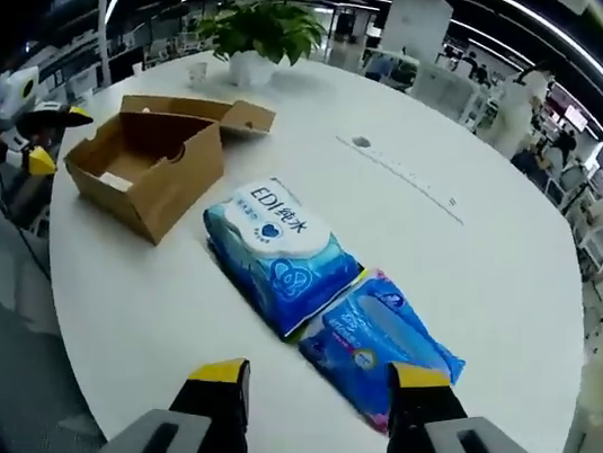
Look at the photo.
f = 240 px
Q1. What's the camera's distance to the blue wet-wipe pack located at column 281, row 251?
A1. 18.8 centimetres

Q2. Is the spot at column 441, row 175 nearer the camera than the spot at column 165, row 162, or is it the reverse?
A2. the spot at column 165, row 162

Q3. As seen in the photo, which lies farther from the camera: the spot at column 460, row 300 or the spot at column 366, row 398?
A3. the spot at column 460, row 300

